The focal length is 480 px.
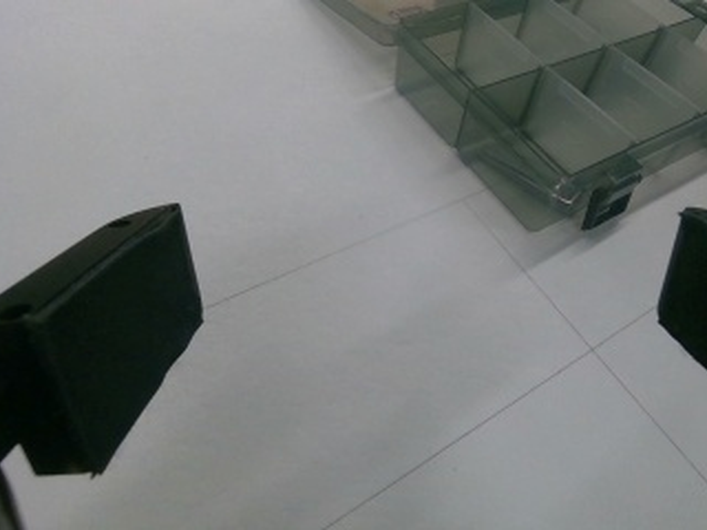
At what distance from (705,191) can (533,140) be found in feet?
0.33

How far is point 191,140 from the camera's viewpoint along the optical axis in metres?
0.25

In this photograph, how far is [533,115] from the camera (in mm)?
252

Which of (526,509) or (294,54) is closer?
(526,509)

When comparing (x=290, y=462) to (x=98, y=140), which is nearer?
(x=290, y=462)

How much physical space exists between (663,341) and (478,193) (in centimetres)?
10.8

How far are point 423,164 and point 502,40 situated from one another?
0.08 m

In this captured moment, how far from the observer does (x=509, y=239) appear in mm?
223

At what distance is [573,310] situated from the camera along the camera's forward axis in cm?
20.2

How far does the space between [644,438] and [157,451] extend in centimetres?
17.6

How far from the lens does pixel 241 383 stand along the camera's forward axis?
181 mm

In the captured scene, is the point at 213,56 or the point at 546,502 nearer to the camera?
the point at 546,502

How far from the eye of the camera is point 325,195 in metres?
0.23

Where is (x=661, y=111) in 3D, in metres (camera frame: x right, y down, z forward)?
(0.160, -0.080, 0.234)

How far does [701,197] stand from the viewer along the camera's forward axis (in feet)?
0.80

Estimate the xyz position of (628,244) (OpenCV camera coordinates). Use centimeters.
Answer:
(13.5, -1.0, 22.4)

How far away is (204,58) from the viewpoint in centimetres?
28.9
